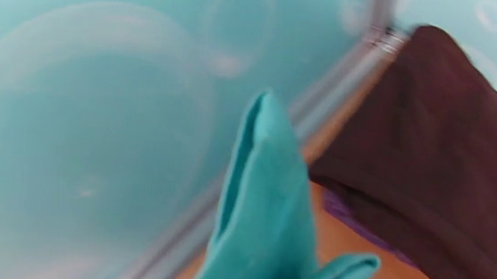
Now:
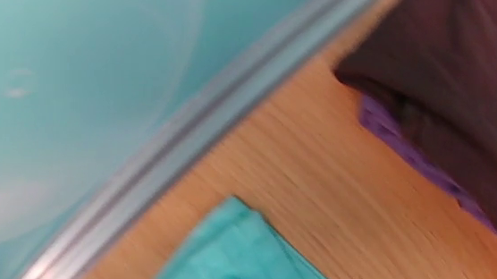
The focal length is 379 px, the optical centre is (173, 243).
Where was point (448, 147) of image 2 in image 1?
[382, 221]
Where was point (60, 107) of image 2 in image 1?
[113, 203]
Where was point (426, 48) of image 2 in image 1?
[372, 148]
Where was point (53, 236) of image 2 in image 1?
out of view
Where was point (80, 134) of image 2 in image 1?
[123, 222]
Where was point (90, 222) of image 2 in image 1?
out of view
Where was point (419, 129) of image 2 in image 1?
[362, 211]
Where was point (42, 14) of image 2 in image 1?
[109, 139]
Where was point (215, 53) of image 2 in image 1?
[218, 158]
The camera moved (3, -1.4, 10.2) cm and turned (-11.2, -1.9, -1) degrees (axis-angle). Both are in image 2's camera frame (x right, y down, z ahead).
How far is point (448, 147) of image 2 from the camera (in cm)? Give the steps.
Same point in image 1: (382, 221)
Lens distortion: too large to triangulate
Depth by eye ~ 15.9 cm
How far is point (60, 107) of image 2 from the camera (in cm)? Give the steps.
Same point in image 1: (113, 203)
Lens distortion: too large to triangulate
Depth by eye ~ 22.1 cm
